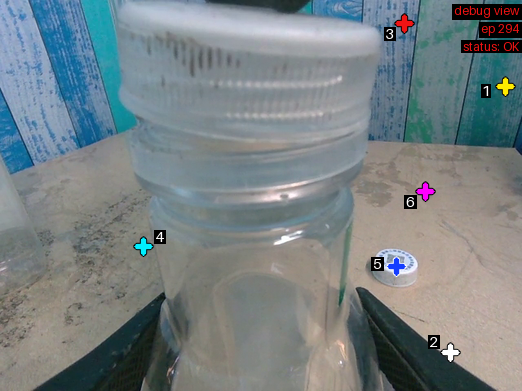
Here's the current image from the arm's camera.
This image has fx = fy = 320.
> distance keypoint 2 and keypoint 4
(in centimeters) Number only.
24.5
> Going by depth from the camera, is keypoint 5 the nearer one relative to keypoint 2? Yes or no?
No.
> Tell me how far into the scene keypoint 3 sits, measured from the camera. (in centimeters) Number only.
48.2
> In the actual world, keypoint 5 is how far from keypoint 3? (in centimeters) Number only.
42.5
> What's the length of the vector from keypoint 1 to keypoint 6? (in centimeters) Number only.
27.2
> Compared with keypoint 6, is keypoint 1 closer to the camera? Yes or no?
No.
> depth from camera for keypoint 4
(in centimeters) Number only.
28.9
